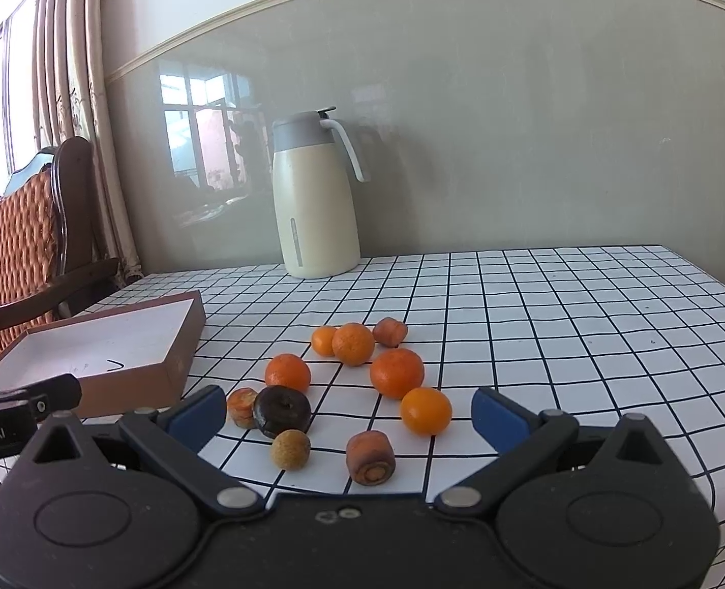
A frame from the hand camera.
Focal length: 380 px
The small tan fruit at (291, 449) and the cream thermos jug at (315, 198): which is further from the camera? The cream thermos jug
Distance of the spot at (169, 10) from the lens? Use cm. About 64.4 centimeters
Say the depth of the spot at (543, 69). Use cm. About 53.3 centimeters
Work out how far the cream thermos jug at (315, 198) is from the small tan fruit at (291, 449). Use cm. About 43.3 centimeters
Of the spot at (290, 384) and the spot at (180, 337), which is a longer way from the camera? The spot at (180, 337)
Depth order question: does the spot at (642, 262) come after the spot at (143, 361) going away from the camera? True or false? True
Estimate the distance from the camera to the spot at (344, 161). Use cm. About 64.3 centimeters
